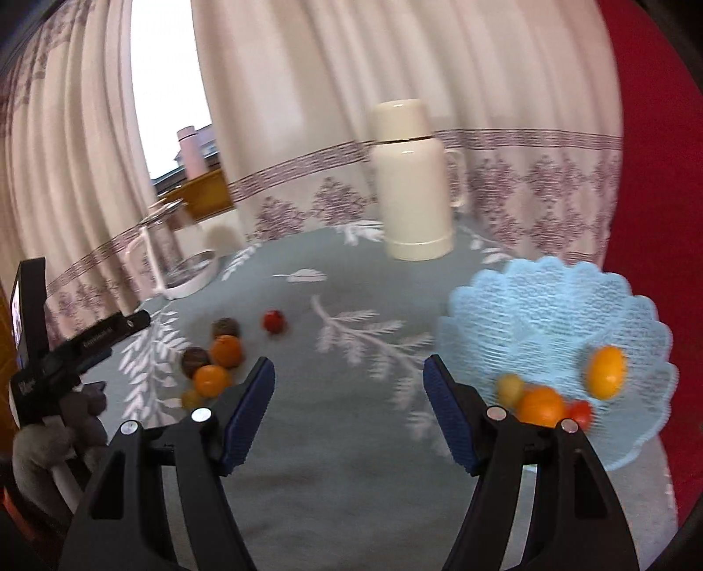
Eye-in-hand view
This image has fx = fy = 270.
How far is the light blue lattice basket at x=563, y=325 located from the point at x=418, y=439, in cm?
Answer:
18.3 centimeters.
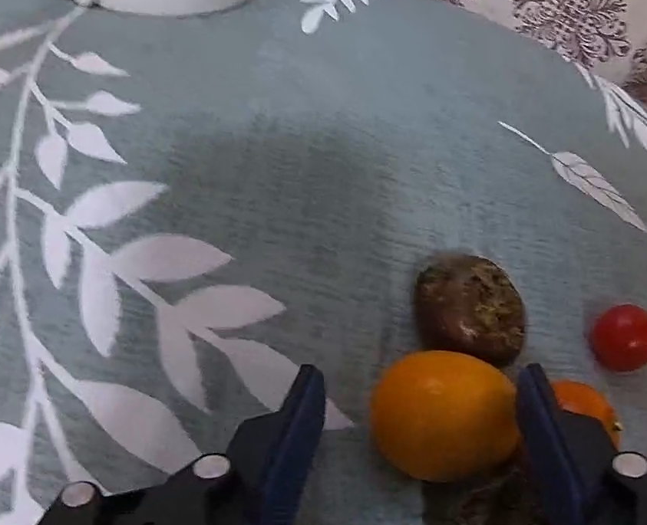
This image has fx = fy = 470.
How far is the cherry tomato at x=626, y=337 located from the point at x=288, y=490, in cm?
Answer:
15.0 centimeters.
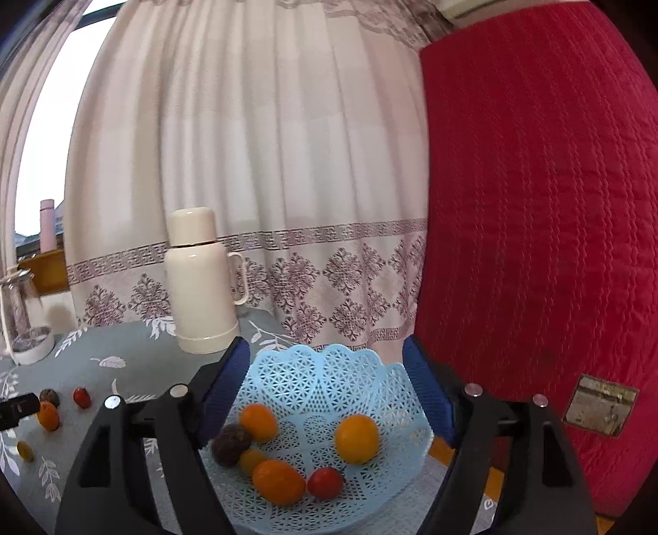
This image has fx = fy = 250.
How far is the light blue lattice basket at x=350, y=379 located from the point at x=272, y=321, in cm?
Answer:
31.1 centimeters.
